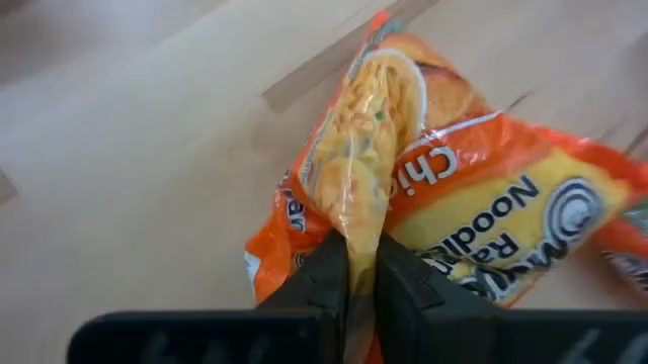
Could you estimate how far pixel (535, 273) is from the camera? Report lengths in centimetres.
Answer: about 10.5 cm
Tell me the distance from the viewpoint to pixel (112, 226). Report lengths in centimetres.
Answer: about 12.4 cm
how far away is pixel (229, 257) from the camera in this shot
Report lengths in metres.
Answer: about 0.128 m
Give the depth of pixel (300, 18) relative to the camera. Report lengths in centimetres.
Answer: about 15.1 cm
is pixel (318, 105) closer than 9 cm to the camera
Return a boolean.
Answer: false
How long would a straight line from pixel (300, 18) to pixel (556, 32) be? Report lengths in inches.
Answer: about 5.3 in
